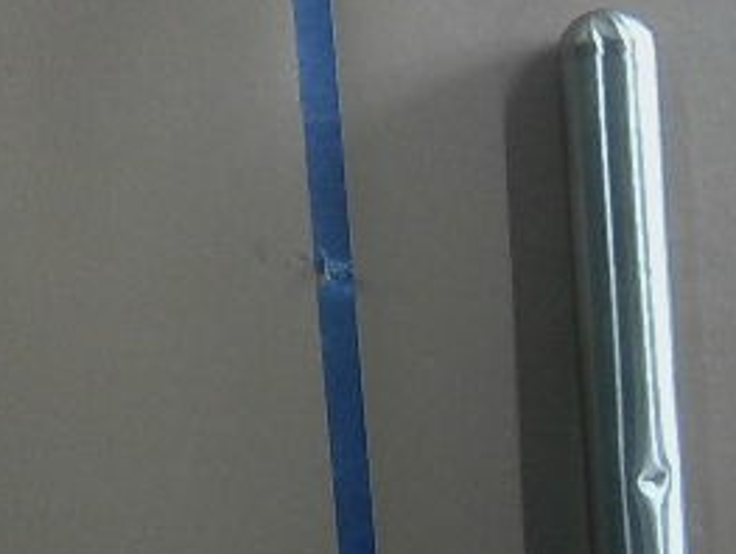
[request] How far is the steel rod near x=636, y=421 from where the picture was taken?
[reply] Around 342mm.
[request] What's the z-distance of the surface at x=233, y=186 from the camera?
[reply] Around 340mm.
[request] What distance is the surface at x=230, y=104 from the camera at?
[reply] Around 337mm.
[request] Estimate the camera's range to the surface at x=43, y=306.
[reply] Around 338mm.
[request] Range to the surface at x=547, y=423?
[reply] Around 358mm.
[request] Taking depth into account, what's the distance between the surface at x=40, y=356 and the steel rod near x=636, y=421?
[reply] Around 155mm.
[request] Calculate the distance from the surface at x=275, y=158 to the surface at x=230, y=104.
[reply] Around 18mm.
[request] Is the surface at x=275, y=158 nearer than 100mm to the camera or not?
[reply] No.
